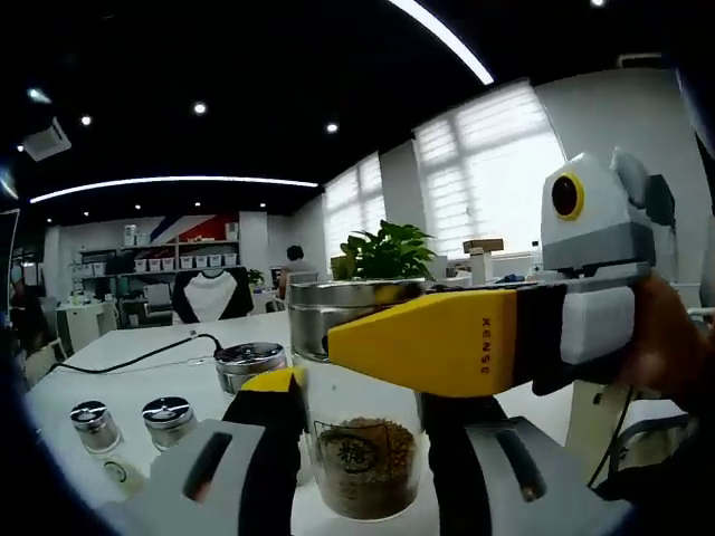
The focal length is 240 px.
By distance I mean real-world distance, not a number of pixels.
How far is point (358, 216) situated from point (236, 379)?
3649 mm

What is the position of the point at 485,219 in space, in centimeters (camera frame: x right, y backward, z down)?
(121.4, -210.2, -46.7)

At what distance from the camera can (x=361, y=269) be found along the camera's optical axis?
0.97 metres

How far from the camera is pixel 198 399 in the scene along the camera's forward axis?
246 mm

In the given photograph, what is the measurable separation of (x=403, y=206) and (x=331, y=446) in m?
2.98

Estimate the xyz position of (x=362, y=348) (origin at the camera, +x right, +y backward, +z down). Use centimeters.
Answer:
(0.0, -5.3, 2.0)

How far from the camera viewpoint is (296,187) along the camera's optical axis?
4.86 metres

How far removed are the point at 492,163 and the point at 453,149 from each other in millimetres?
521

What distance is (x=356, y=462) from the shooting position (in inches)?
2.65

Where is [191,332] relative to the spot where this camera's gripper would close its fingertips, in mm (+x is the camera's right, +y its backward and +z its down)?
(-384, -280, 98)

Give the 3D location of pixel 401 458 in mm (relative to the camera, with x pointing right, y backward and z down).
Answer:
(15, -69, 76)

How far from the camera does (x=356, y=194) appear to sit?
3.66 metres

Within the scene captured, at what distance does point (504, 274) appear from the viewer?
1953mm

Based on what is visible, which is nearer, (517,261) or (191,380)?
(191,380)

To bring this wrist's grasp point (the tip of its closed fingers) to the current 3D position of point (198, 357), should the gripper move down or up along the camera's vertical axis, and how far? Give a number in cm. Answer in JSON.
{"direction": "down", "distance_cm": 16.8}

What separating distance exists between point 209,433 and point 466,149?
2.74 meters

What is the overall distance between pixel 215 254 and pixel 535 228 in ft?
17.56

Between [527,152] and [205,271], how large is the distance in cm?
272.5

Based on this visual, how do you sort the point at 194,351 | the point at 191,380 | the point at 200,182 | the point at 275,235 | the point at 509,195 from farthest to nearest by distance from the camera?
the point at 275,235 → the point at 200,182 → the point at 509,195 → the point at 194,351 → the point at 191,380

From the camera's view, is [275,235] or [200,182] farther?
[275,235]

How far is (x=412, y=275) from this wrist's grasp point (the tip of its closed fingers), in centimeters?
81.5

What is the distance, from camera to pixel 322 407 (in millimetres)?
72

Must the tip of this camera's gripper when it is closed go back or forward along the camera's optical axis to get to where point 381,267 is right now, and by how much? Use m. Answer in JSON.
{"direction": "forward", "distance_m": 0.762}

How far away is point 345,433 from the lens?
6.9 cm

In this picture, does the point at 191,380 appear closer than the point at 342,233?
Yes

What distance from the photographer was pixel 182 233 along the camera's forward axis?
3.99 m

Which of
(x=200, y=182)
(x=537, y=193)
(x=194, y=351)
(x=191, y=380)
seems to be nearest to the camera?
(x=191, y=380)
